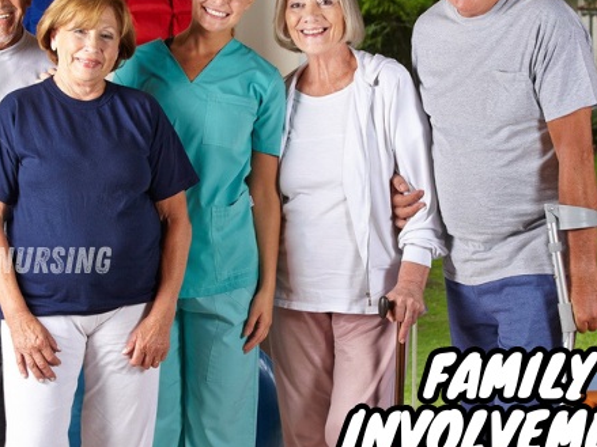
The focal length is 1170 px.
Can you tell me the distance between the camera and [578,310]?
7.44ft

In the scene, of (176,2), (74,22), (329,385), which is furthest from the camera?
(176,2)

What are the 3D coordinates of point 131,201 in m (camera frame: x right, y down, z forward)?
(-0.31, -0.04, 2.18)

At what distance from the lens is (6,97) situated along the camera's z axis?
7.19ft

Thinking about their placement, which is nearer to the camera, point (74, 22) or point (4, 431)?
point (74, 22)

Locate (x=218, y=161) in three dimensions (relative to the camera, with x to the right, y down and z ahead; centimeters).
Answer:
(-17, -13, 240)

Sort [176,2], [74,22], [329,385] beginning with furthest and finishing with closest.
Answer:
[176,2] > [329,385] > [74,22]

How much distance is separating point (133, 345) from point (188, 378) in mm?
288

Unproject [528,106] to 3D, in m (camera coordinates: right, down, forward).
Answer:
(0.45, -0.23, 2.30)

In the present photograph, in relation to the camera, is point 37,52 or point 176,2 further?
point 176,2

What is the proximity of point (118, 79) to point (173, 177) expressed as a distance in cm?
31

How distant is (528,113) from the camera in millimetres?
2310

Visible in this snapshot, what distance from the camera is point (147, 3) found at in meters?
3.22

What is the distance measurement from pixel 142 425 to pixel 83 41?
75 cm

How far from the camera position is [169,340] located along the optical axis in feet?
7.53

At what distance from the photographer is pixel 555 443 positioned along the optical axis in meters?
2.09

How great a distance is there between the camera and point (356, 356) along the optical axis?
2485 millimetres

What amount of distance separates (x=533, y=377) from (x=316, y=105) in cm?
71

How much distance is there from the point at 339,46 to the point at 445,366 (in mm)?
727

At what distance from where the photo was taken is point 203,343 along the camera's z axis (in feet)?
8.04

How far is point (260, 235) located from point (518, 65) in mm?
642

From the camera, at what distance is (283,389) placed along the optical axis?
2.58 metres
